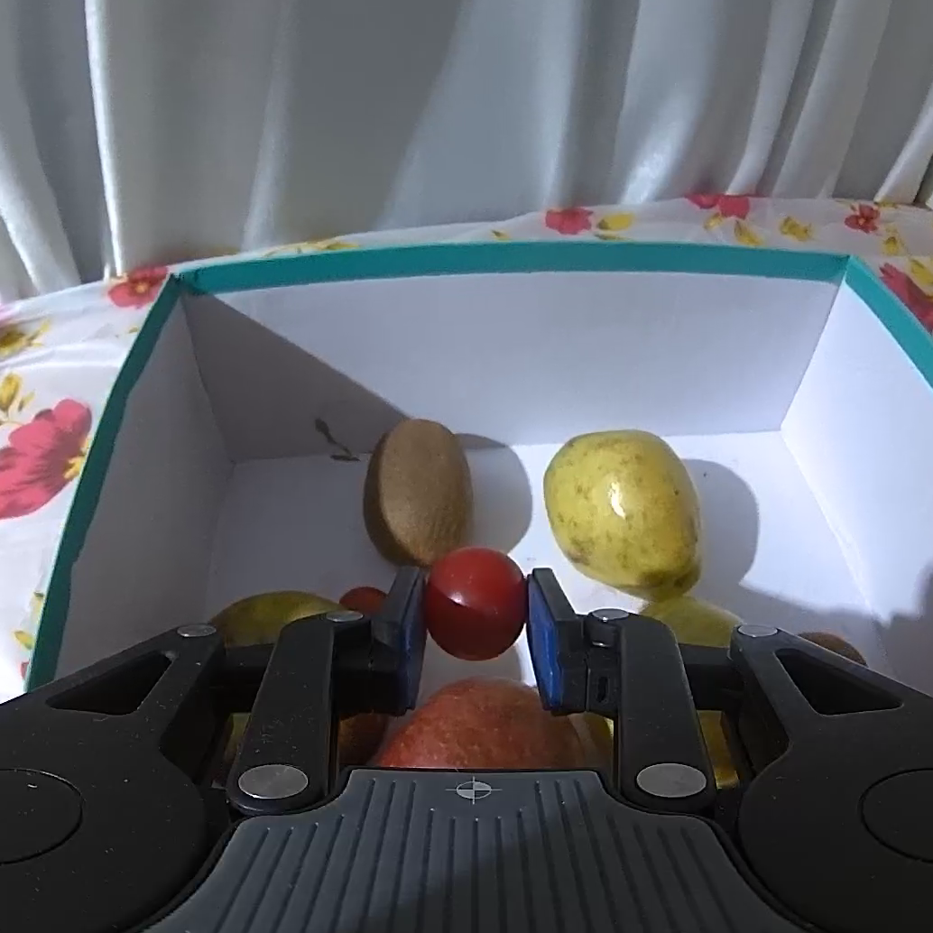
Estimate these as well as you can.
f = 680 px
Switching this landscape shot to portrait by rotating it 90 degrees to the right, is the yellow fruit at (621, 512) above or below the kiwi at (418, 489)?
Below
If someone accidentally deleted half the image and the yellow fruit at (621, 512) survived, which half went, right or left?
Left
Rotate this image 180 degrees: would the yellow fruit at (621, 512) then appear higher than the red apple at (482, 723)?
No
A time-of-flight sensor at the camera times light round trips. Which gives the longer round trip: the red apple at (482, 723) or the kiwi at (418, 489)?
The kiwi
